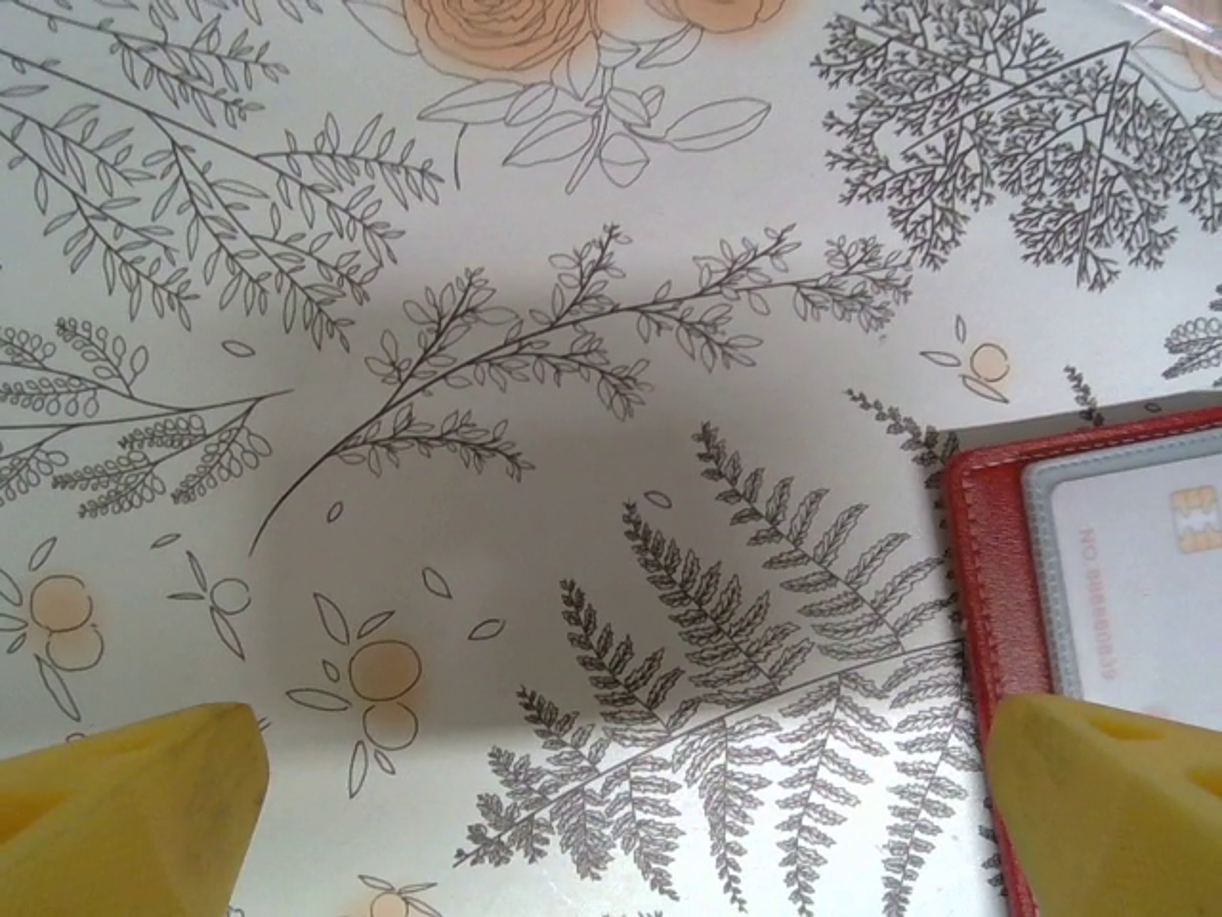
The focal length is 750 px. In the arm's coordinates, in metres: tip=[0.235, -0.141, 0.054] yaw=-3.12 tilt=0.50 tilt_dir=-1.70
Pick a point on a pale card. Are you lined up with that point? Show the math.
Pale card: pixel (1146, 583)
Going straight down, the gripper lands at: (611, 657)
Gap right in the image ≈ 0.099 m
Gap up in the image ≈ 0.012 m
Image right, in the arm's axes = (cos(yaw), sin(yaw)) = (cos(-3.12), sin(-3.12)) = (-1.000, -0.022)
Image up, in the arm's axes = (-sin(yaw), cos(yaw)) = (0.022, -1.000)
Move = gap right × image right + gap up × image up = 0.099 × (-1.000, -0.022) + 0.012 × (0.022, -1.000) = (-0.099, -0.014) m
Goal = tip + move = (0.235, -0.141) + (-0.099, -0.014) = (0.136, -0.155) m
Distance to move = √((-0.099)² + (-0.014)²) = 0.100 m
Lined up (within 0.02 m)? 0.100 ≥ 0.02, so no
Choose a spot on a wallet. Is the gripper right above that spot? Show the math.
Wallet: pixel (984, 574)
Going straight down, the gripper lands at: (611, 657)
Gap right in the image ≈ 0.070 m
Gap up in the image ≈ 0.014 m
Image right, in the arm's axes = (cos(yaw), sin(yaw)) = (cos(-3.12), sin(-3.12)) = (-1.000, -0.022)
Image up, in the arm's axes = (-sin(yaw), cos(yaw)) = (0.022, -1.000)
Move = gap right × image right + gap up × image up = 0.070 × (-1.000, -0.022) + 0.014 × (0.022, -1.000) = (-0.070, -0.016) m
Goal = tip + move = (0.235, -0.141) + (-0.070, -0.016) = (0.165, -0.157) m
Distance to move = √((-0.070)² + (-0.016)²) = 0.072 m
Lined up (within 0.02 m)? 0.072 ≥ 0.02, so no
